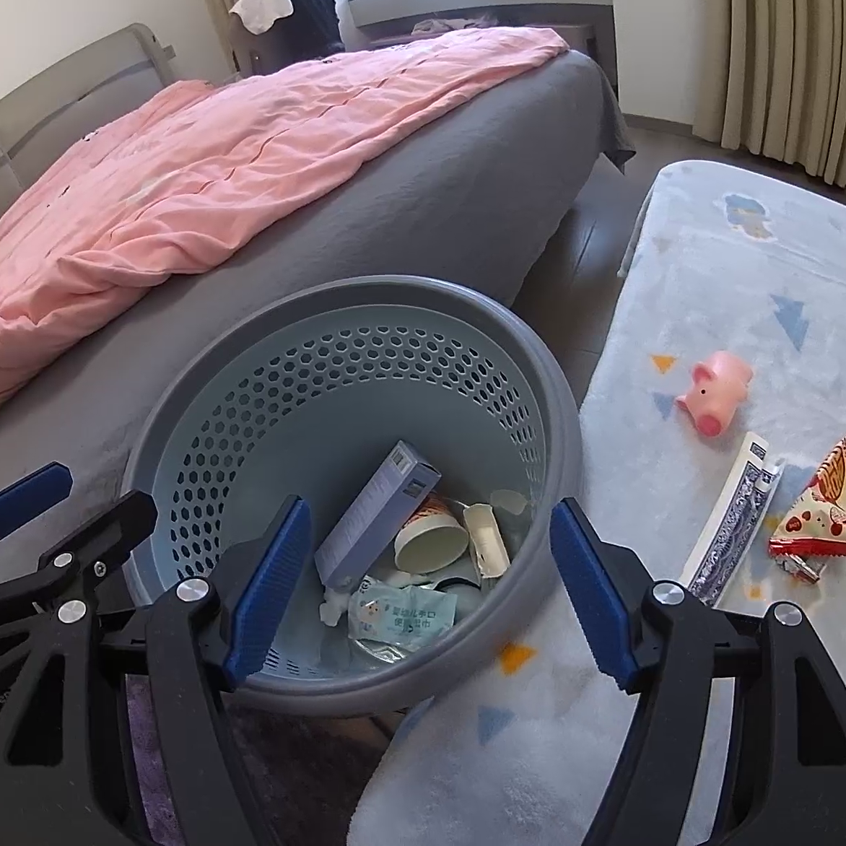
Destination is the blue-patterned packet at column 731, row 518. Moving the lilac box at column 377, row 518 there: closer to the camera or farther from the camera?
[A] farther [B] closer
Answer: B
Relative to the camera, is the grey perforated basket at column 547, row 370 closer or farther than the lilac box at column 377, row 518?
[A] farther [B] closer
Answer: B
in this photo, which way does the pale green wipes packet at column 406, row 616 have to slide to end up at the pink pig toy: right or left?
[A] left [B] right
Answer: B
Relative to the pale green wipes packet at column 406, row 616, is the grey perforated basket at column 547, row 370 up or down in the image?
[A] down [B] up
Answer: B
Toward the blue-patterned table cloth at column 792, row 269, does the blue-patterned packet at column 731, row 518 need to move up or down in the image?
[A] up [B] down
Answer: A
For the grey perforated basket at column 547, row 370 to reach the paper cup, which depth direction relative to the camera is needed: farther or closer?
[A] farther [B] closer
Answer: A
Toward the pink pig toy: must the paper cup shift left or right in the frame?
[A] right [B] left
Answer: A
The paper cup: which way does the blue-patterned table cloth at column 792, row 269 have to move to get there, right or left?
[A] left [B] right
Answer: A
